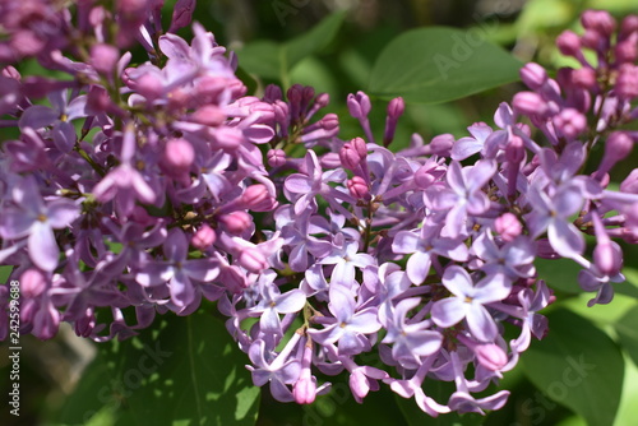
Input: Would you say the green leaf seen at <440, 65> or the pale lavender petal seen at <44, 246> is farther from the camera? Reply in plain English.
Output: Depth comparison of the green leaf seen at <440, 65> and the pale lavender petal seen at <44, 246>: the farther is the green leaf.
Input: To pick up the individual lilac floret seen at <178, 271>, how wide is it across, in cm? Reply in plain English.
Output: In reality, the individual lilac floret seen at <178, 271> is 1.6 centimetres wide.
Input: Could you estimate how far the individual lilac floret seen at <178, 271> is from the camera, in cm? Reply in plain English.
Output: Looking through the camera, the individual lilac floret seen at <178, 271> is about 21.2 centimetres away.
